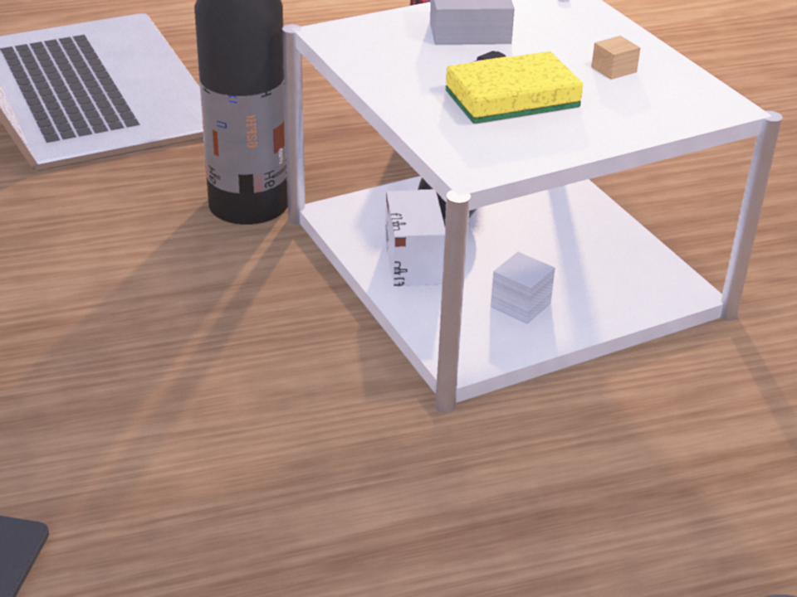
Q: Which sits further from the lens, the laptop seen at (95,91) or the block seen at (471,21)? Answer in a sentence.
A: The laptop is further.
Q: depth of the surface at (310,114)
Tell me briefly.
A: 5.3 feet or so.
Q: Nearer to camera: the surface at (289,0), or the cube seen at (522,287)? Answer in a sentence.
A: It's the cube seen at (522,287).
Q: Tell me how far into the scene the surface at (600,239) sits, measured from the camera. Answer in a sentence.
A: I'd say 4.5 feet.
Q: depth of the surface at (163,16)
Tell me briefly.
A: Approximately 6.0 feet.
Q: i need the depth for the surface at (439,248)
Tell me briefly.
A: Maybe 4.2 feet.
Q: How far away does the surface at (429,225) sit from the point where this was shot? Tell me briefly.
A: About 4.2 feet from the camera.
